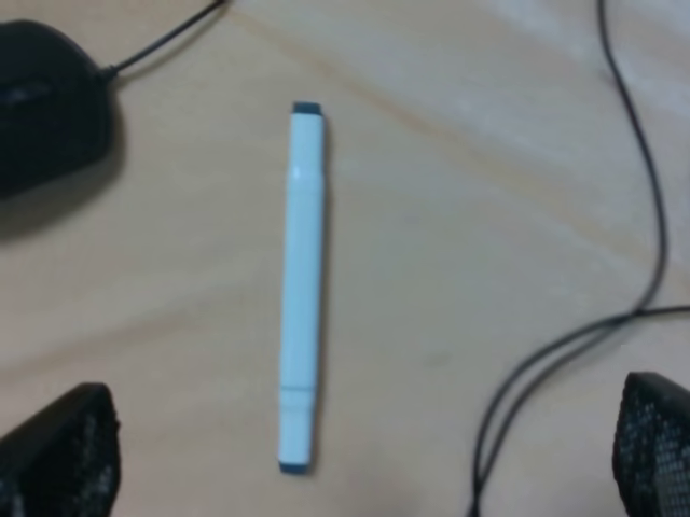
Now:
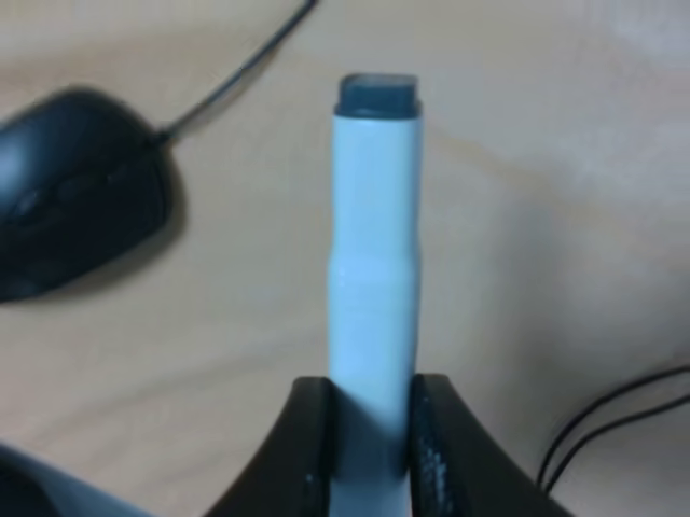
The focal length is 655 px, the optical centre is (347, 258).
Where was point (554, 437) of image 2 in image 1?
[481, 412]
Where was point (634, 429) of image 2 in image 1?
[557, 400]
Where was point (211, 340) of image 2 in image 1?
[134, 294]
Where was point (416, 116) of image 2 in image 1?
moved
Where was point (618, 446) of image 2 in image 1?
[544, 421]
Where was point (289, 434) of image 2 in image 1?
on the gripper
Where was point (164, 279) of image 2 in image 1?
[93, 225]
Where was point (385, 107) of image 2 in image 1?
moved
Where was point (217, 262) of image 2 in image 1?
[150, 206]
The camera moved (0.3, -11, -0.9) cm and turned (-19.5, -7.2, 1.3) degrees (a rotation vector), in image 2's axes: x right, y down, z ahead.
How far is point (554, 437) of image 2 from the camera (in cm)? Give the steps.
Match in image 1: (481, 412)
Lens distortion: small
Corrected for the turn = (481, 412) rotated by (19.5, 7.2, -1.3) degrees = (567, 183)
Disparity in y = 183 - 437 = -254 px
Pixels from centre = 183 - 258 = -75 px
Depth = (focal length · move down - pixels from centre · move ahead) / disparity = (655 · (-11) - (-75) · (-0.9)) / (-254) = (-7205 - 67.5) / (-254) = -7272.5 / (-254) = 28.6 cm
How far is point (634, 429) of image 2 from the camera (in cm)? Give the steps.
Match in image 1: (557, 400)
Lens distortion: small
Corrected for the turn = (557, 400) rotated by (19.5, 7.2, -1.3) degrees = (650, 170)
Disparity in y = 170 - 429 = -259 px
Pixels from centre = 170 - 258 = -88 px
Depth = (focal length · move down - pixels from centre · move ahead) / disparity = (655 · (-11) - (-88) · (-0.9)) / (-259) = (-7205 - 79.2) / (-259) = -7284.2 / (-259) = 28.1 cm
